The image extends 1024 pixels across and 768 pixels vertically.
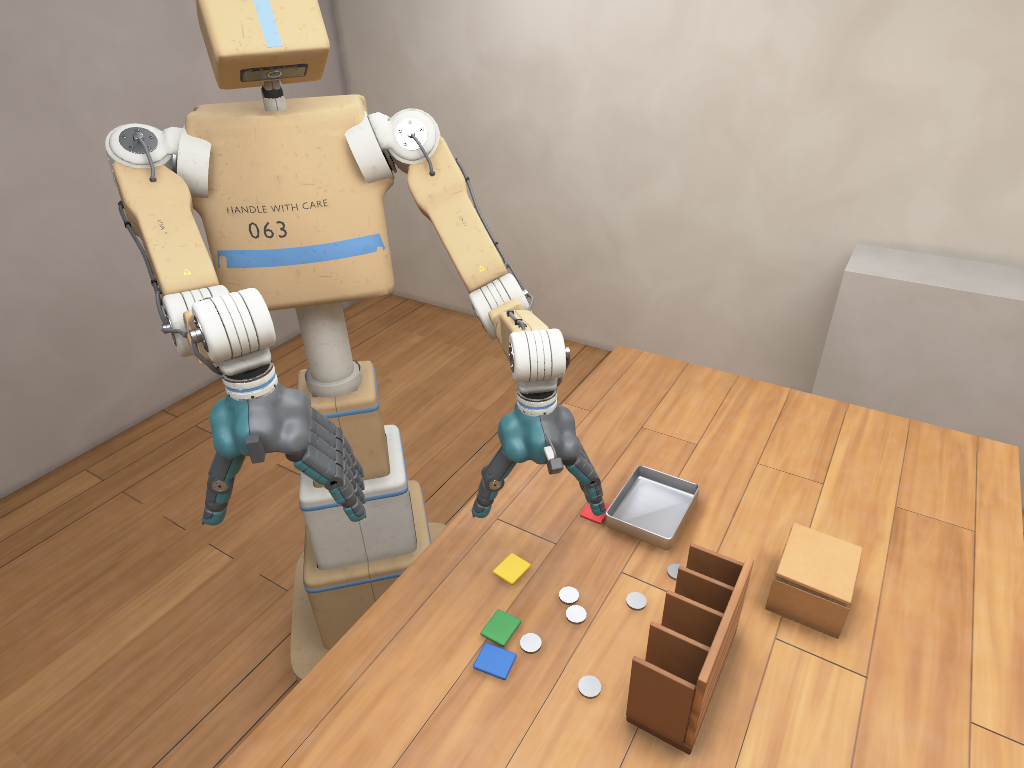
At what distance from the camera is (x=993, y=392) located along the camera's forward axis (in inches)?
87.72

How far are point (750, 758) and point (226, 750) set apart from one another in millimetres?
1445

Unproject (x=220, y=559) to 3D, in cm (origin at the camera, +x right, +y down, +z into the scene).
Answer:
(-104.6, 63.0, 229.2)

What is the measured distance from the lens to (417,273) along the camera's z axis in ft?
12.913

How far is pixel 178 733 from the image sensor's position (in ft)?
5.792

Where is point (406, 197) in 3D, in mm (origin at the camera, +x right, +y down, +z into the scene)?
(-609, -1077, 3689)

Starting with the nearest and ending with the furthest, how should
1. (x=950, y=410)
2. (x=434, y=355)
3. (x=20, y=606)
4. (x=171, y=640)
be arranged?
(x=171, y=640) < (x=20, y=606) < (x=950, y=410) < (x=434, y=355)

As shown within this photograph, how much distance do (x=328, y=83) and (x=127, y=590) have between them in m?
2.655

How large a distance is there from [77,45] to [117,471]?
168.1 cm

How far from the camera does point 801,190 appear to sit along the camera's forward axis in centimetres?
256.6

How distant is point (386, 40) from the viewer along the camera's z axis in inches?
128.20

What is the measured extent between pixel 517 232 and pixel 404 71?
99.8cm

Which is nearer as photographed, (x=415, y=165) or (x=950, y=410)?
(x=415, y=165)

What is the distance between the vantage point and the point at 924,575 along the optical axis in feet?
3.867

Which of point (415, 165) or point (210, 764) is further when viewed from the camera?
point (210, 764)

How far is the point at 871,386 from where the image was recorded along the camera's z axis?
2.442 metres

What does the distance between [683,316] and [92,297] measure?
263.9cm

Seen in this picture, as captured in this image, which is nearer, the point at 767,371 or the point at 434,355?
the point at 767,371

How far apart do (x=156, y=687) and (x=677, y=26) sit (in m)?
2.935

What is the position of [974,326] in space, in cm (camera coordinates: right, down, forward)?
(156.5, -19.5, 216.2)

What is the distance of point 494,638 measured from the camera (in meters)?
1.087

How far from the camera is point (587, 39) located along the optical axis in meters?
2.727

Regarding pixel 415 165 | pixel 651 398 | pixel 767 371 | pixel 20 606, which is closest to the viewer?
pixel 415 165
